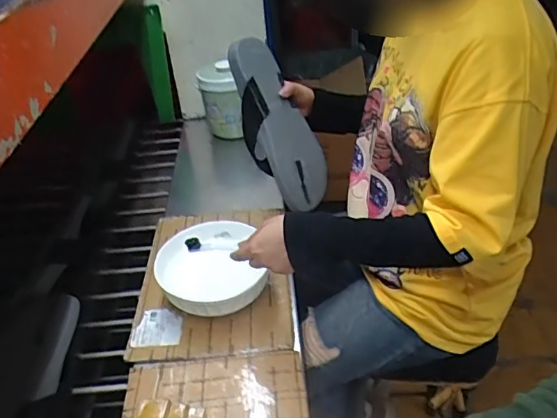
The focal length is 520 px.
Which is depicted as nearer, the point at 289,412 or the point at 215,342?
the point at 289,412

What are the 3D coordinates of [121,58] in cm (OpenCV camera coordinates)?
(-40.3, -38.5, 133.9)

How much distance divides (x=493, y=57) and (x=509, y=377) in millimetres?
1217

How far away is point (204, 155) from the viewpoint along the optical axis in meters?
1.376

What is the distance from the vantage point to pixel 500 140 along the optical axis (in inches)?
24.18

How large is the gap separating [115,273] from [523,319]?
55.18 inches

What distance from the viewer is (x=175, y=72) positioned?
138.4 centimetres

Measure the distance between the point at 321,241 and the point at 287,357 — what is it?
6.87 inches

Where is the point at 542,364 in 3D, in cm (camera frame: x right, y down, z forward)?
(82.0, 48.3, 162.0)

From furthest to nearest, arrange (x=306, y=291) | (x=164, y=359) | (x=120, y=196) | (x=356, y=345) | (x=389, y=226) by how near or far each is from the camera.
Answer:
(x=120, y=196) > (x=306, y=291) > (x=356, y=345) > (x=164, y=359) > (x=389, y=226)

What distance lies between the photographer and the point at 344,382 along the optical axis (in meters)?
0.894

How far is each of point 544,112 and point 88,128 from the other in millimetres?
1117

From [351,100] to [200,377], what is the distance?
56.2cm

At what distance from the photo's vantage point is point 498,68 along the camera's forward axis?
612 mm

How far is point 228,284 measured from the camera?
843 mm

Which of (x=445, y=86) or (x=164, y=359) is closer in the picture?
(x=445, y=86)

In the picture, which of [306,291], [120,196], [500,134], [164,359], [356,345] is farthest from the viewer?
[120,196]

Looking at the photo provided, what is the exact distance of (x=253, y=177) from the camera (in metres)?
1.225

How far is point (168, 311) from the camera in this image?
2.671 feet

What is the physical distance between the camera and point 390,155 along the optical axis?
2.583 feet

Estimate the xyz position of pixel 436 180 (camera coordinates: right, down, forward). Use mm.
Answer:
(205, -37, 678)

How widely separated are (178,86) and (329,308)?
2.590 feet
